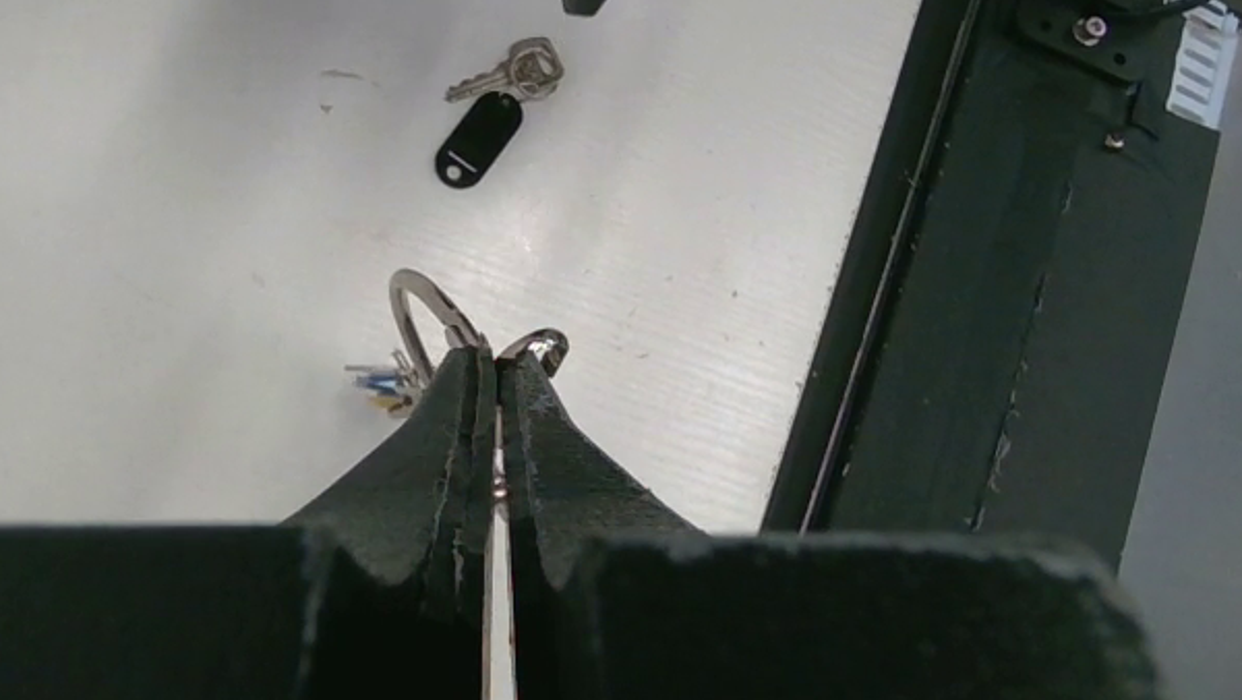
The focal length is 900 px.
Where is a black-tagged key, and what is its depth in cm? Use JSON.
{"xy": [489, 123], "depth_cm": 38.6}
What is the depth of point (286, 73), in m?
0.382
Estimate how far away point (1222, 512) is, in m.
0.392
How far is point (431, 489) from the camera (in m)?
0.087
